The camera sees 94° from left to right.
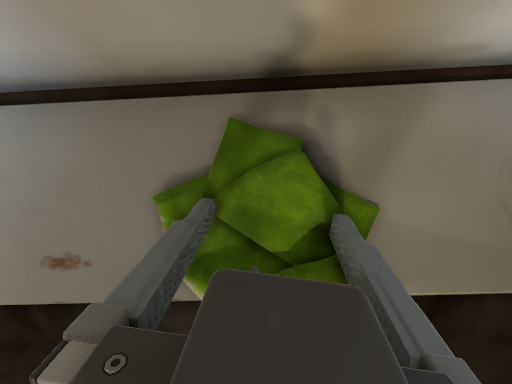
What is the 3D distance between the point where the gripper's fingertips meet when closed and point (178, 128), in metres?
0.096

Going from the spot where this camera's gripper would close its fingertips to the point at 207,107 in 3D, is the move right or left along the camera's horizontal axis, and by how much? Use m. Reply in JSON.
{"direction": "left", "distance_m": 0.048}

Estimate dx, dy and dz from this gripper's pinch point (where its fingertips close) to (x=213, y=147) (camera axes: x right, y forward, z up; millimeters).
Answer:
(-43, 11, 51)

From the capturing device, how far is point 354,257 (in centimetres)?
11.8

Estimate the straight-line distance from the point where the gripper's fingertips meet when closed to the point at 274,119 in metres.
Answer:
0.072

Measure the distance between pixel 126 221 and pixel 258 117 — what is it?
0.126 metres

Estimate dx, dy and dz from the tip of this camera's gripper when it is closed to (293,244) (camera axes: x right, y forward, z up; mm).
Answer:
(13, -8, -17)

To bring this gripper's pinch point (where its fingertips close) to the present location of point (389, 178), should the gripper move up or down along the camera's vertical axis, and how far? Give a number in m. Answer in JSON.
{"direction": "up", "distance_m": 0.027}

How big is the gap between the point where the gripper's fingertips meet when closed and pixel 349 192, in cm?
5.8

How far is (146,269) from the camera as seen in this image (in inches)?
3.62

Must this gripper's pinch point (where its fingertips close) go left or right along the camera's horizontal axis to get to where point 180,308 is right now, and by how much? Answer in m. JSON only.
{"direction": "left", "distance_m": 0.070}

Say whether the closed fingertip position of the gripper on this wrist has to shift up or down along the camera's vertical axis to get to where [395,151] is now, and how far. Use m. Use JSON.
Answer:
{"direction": "up", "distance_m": 0.047}

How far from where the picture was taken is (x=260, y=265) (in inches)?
6.78

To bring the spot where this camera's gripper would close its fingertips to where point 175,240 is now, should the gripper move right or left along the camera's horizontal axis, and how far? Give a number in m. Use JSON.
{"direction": "left", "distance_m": 0.049}

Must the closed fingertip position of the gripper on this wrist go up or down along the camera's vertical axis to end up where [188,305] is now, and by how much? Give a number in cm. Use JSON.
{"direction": "down", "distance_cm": 7.0}

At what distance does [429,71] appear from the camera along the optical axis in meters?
0.181

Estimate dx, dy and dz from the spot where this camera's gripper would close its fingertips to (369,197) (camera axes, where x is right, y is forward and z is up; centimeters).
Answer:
(7.1, 0.6, 1.4)

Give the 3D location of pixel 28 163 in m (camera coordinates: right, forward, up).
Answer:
(-0.174, 0.183, 0.022)

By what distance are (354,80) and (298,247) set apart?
0.133 m

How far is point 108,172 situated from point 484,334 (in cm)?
30.4
